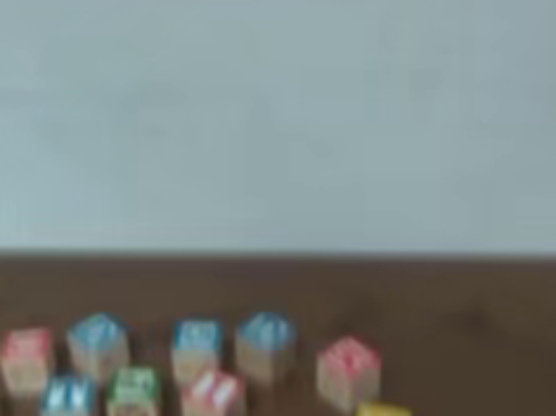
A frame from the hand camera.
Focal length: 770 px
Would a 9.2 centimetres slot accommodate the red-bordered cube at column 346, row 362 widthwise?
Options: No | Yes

Yes

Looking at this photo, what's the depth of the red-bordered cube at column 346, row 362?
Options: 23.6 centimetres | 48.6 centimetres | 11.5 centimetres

48.6 centimetres

